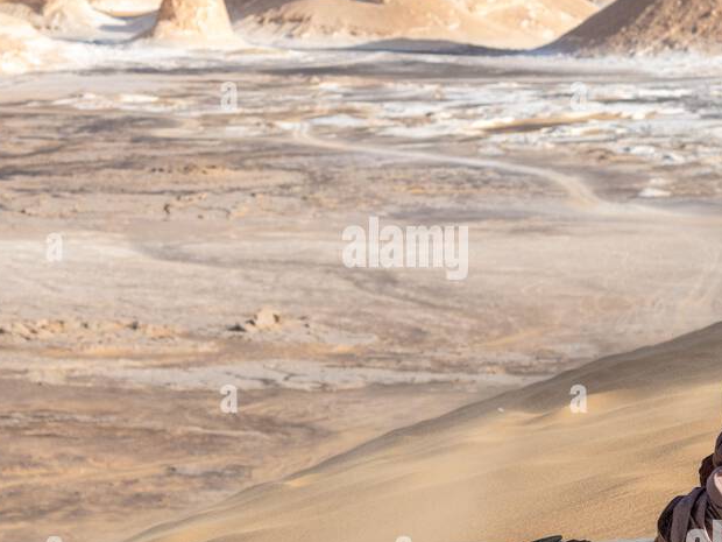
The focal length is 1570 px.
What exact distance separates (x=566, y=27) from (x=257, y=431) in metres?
65.6

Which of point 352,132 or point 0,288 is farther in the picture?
point 352,132

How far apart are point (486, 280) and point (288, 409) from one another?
186 inches

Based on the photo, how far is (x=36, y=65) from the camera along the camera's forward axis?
1946 inches

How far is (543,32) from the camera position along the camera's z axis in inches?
2821

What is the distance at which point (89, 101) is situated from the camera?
120 feet

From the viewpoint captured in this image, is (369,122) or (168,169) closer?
(168,169)

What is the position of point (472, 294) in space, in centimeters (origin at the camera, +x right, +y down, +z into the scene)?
(97, 20, 1365)

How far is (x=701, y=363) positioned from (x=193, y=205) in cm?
1155

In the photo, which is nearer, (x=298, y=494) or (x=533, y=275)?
(x=298, y=494)

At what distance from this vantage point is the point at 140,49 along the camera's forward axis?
61204mm

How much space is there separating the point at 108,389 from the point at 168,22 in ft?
180

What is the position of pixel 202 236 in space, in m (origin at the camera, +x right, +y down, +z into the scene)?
(-1.73, -0.38, 17.16)

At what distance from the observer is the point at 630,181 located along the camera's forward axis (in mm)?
21901

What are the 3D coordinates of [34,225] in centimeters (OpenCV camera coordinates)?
(-371, -51, 1794)

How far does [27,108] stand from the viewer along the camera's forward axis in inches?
1376

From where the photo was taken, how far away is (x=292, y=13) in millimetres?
71934

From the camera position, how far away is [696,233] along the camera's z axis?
1699 cm

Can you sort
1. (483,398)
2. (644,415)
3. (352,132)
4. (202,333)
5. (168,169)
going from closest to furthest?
(644,415) → (483,398) → (202,333) → (168,169) → (352,132)

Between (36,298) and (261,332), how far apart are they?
2374mm

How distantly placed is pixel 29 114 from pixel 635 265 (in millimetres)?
21038

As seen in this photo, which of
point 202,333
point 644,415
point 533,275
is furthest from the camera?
point 533,275

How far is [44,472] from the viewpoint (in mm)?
8688
